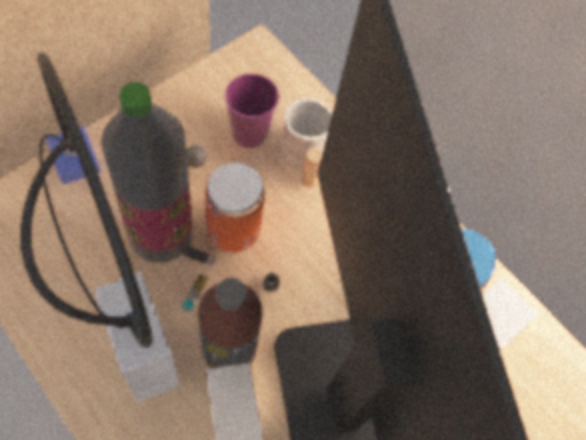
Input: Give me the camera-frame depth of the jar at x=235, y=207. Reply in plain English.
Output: The camera depth at the jar at x=235, y=207 is 81.3 centimeters.
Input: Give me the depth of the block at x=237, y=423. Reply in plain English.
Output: The camera depth at the block at x=237, y=423 is 77.2 centimeters.
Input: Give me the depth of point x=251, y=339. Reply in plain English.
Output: The camera depth at point x=251, y=339 is 73.5 centimeters.
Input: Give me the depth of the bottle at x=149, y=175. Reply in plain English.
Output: The camera depth at the bottle at x=149, y=175 is 69.5 centimeters.
